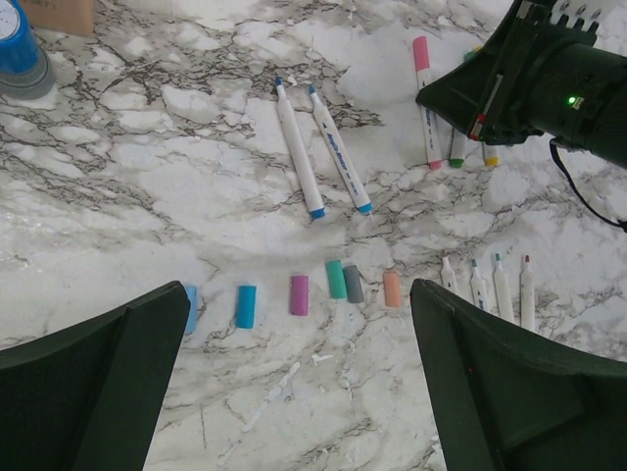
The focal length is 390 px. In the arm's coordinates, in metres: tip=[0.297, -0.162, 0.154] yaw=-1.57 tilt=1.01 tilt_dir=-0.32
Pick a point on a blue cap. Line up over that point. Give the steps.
Blue cap: pixel (247, 296)
Going straight down, the gripper lands at: (217, 276)
Gap right in the image ≈ 0.021 m
Gap up in the image ≈ -0.015 m
Image right, in the arm's axes = (cos(yaw), sin(yaw)) = (cos(-1.57), sin(-1.57)) = (0.001, -1.000)
Image up, in the arm's axes = (-sin(yaw), cos(yaw)) = (1.000, 0.001)
Move = gap right × image right + gap up × image up = 0.021 × (0.001, -1.000) + (-0.015) × (1.000, 0.001) = (-0.015, -0.021) m
New position = tip + move = (0.297, -0.162) + (-0.015, -0.021) = (0.282, -0.183) m
Distance to move = √((-0.015)² + (-0.021)²) = 0.026 m
Already lined up (within 0.02 m)? 0.026 ≥ 0.02, so no
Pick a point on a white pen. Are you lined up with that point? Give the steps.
White pen: pixel (314, 201)
Going straight down, the gripper lands at: (217, 276)
Gap right in the image ≈ 0.073 m
Gap up in the image ≈ 0.057 m
Image right, in the arm's axes = (cos(yaw), sin(yaw)) = (cos(-1.57), sin(-1.57)) = (0.001, -1.000)
Image up, in the arm's axes = (-sin(yaw), cos(yaw)) = (1.000, 0.001)
Move = gap right × image right + gap up × image up = 0.073 × (0.001, -1.000) + 0.057 × (1.000, 0.001) = (0.057, -0.073) m
New position = tip + move = (0.297, -0.162) + (0.057, -0.073) = (0.354, -0.235) m
Distance to move = √(0.057² + (-0.073)²) = 0.093 m
Lined up (within 0.02 m)? 0.093 ≥ 0.02, so no
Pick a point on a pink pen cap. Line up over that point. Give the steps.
Pink pen cap: pixel (299, 293)
Going straight down, the gripper lands at: (217, 276)
Gap right in the image ≈ 0.062 m
Gap up in the image ≈ -0.014 m
Image right, in the arm's axes = (cos(yaw), sin(yaw)) = (cos(-1.57), sin(-1.57)) = (0.001, -1.000)
Image up, in the arm's axes = (-sin(yaw), cos(yaw)) = (1.000, 0.001)
Move = gap right × image right + gap up × image up = 0.062 × (0.001, -1.000) + (-0.014) × (1.000, 0.001) = (-0.014, -0.062) m
New position = tip + move = (0.297, -0.162) + (-0.014, -0.062) = (0.283, -0.224) m
Distance to move = √((-0.014)² + (-0.062)²) = 0.064 m
Already lined up (within 0.02 m)? 0.064 ≥ 0.02, so no
